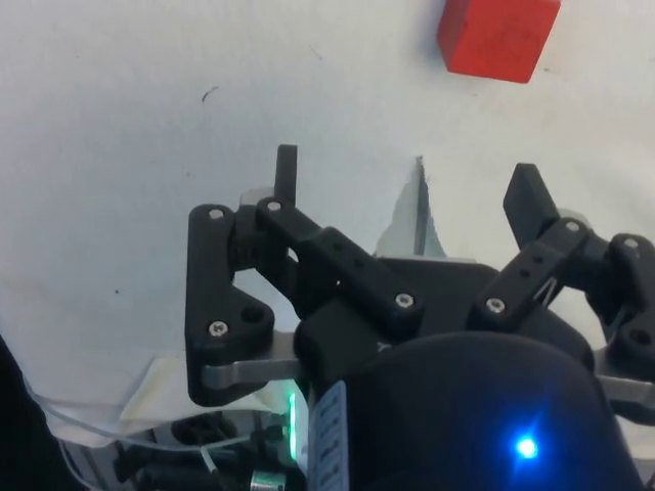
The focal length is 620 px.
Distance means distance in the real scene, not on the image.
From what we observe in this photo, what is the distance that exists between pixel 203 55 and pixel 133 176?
11.3 centimetres

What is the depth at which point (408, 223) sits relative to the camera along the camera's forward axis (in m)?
0.496

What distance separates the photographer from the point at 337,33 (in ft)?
1.295

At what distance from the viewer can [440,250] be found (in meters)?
0.494

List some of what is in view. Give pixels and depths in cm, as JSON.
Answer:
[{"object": "red cube", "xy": [500, 33], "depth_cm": 34.5}]

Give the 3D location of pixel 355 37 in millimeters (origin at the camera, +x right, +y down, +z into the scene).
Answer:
(17, -139, 397)

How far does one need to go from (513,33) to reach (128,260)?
0.345 meters

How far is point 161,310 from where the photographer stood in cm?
56.1

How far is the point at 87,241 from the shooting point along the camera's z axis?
0.507 m

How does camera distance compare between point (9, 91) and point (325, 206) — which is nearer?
point (9, 91)

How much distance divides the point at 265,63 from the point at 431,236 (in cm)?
18.6

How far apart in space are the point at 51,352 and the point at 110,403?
9.0cm

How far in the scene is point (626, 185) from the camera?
0.476m

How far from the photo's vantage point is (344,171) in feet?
1.520

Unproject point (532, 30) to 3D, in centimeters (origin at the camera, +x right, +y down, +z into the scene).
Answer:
(11.1, -12.4, 34.4)

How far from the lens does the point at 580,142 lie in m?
0.450

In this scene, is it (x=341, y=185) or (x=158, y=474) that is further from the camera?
(x=158, y=474)

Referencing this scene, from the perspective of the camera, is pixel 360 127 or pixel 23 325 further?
pixel 23 325
